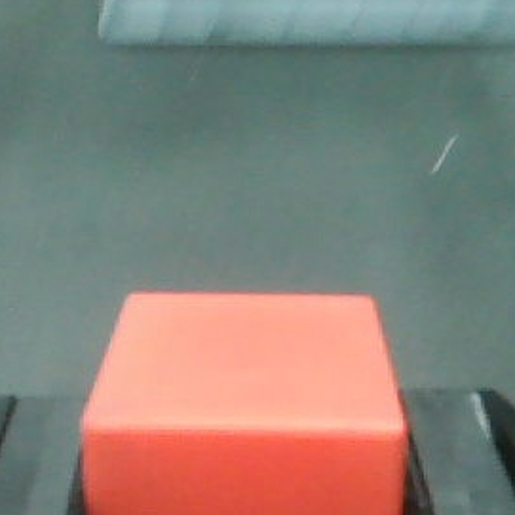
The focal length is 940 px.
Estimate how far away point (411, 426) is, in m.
0.10
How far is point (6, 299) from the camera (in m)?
0.48
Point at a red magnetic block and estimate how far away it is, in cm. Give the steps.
Location: (244, 426)
Opposite edges: (83, 486), (401, 490)
Apparent span = √((401 − 83)² + (490 − 486)²) = 318 px
Physical span ≈ 3.3 cm
Distance from the camera = focal length × physical span / apparent span = 940 × 3.3 / 318 = 9.8 cm
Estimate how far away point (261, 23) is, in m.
0.73
